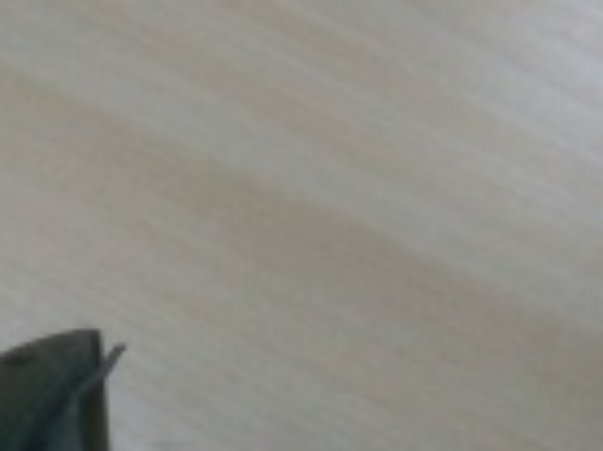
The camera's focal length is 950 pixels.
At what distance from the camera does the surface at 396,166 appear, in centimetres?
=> approx. 16.1 centimetres
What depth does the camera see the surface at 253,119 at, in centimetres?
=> approx. 16.6 centimetres
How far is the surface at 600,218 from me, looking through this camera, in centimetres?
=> approx. 15.6 centimetres
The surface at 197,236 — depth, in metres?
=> approx. 0.148 metres
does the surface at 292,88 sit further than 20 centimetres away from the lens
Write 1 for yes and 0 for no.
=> 0
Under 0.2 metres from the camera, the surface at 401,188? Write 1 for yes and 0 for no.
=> 1
